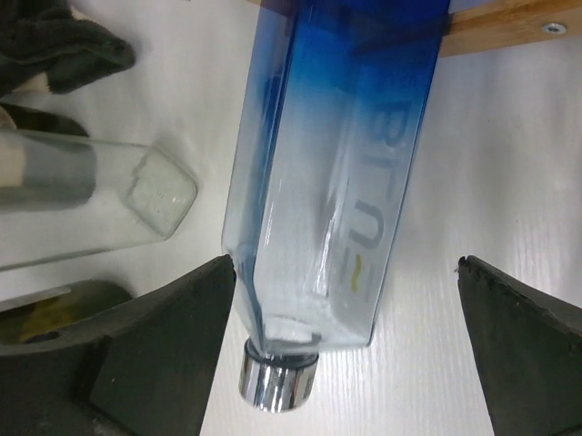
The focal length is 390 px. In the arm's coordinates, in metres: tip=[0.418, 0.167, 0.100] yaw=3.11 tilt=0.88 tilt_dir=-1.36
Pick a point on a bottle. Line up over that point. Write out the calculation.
Bottle: at (20, 320)
Where the gripper would land: (387, 241)
Error right in the picture ≈ -0.198 m
Error up in the picture ≈ -0.043 m
Picture right, in the arm's axes = (cos(yaw), sin(yaw)) = (cos(3.11), sin(3.11)) = (-1.000, 0.032)
Picture up, in the arm's axes = (-sin(yaw), cos(yaw)) = (-0.032, -1.000)
Move = error right × picture right + error up × picture up = -0.198 × (-1.000, 0.032) + (-0.043) × (-0.032, -1.000) = (0.199, 0.037) m
New position = tip + move = (0.418, 0.167) + (0.199, 0.037) = (0.617, 0.204) m
Distance to move = √(0.199² + 0.037²) = 0.202 m
Lined up before the move (within 0.02 m)? 0.202 ≥ 0.02, so no
